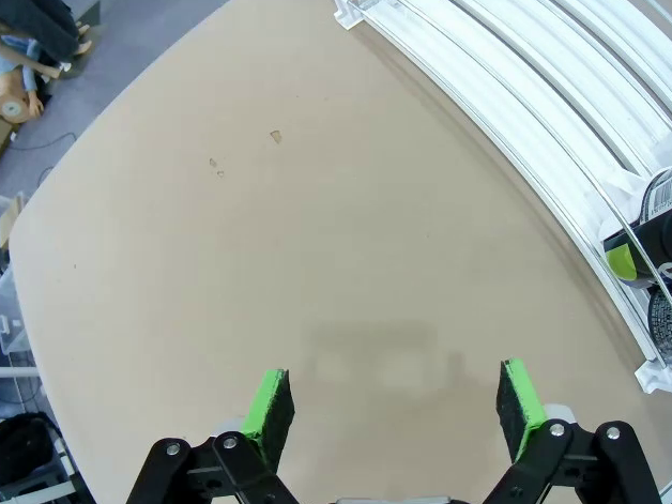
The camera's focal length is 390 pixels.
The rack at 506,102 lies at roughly 245 mm from the camera.
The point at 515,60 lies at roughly 248 mm from the camera.
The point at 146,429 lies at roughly 285 mm from the camera.
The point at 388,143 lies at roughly 269 mm from the camera.
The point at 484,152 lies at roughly 250 mm from the camera.
